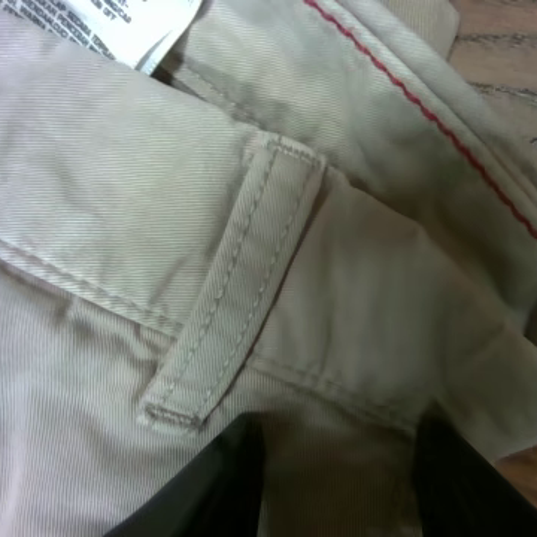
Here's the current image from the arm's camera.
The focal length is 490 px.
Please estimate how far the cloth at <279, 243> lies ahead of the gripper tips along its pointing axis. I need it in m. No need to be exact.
Approx. 0.02 m.

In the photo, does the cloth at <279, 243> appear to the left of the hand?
Yes.

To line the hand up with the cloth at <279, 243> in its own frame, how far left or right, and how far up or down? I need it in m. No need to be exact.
0.01 m left, 0.04 m up.

